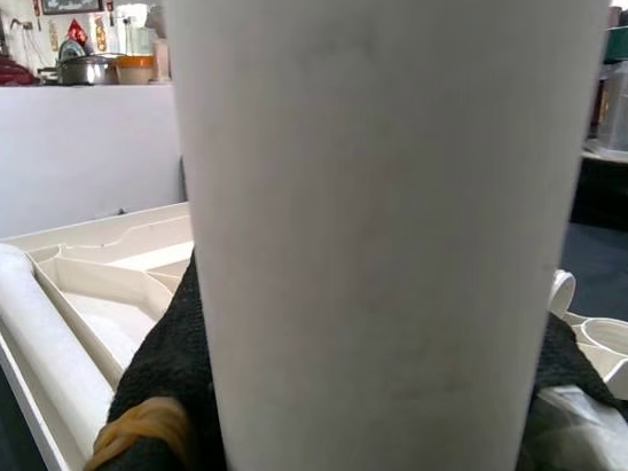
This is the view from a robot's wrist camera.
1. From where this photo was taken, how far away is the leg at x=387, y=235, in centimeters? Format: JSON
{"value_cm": 5.0}
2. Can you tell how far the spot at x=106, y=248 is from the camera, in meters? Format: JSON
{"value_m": 0.483}
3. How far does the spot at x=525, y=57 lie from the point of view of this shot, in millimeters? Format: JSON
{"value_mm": 47}
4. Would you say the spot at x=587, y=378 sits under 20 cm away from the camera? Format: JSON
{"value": true}
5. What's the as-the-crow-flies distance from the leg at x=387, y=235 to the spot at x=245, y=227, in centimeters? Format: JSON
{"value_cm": 1.7}
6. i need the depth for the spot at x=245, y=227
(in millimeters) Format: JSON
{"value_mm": 55}
